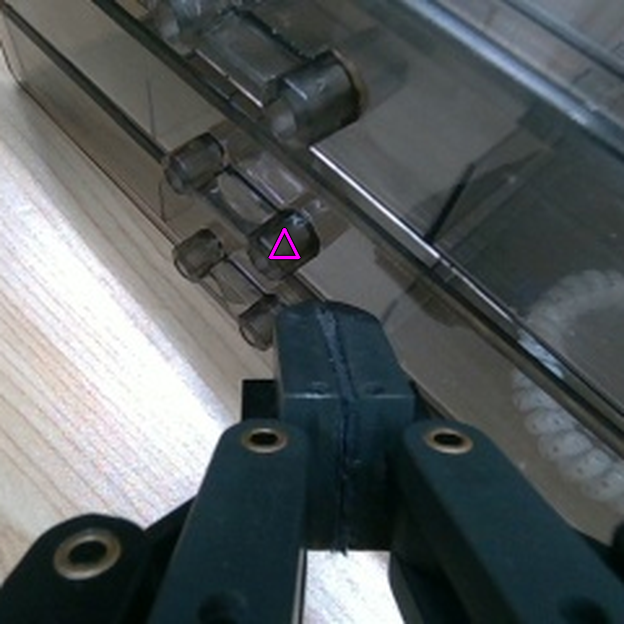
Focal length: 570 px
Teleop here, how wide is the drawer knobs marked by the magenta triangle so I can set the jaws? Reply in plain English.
The drawer knobs marked by the magenta triangle measures 11mm across.

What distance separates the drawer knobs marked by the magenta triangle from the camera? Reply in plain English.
Seen from the camera, the drawer knobs marked by the magenta triangle lies at a depth of 91mm.

